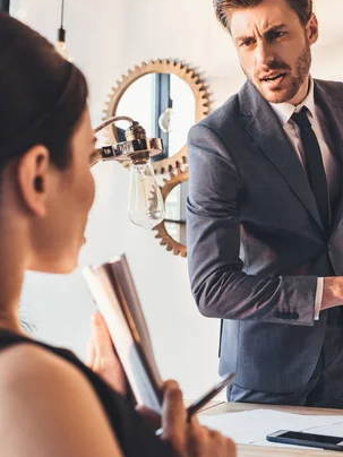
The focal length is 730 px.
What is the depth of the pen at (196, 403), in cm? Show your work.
Edges: (158, 436), (233, 378)
True span parallel to the image plane ≈ 10.8 cm
Apparent span = √((233 - 158)² + (436 - 378)²) = 95 px
Depth = focal length · true span / apparent span = 730 · 10.8 / 95 = 83.0 cm
